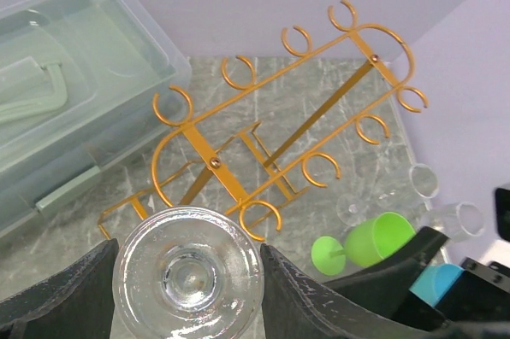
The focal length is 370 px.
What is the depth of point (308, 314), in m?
0.079
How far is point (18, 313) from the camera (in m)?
0.078
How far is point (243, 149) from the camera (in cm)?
70.2
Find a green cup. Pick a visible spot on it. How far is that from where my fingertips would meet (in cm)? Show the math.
Where the fingertips would meet: pixel (191, 250), depth ≈ 14.9 cm
Green cup: pixel (382, 234), depth ≈ 60.1 cm
Ahead = object depth - fingertip depth = 60.1 - 14.9 = 45.2 cm
Right of the fingertips ≈ 29.3 cm
Down from the fingertips ≈ 2.7 cm
Straight-line distance = √(ahead² + right² + down²) = √(45.2² + 29.3² + 2.7²) = 53.9 cm
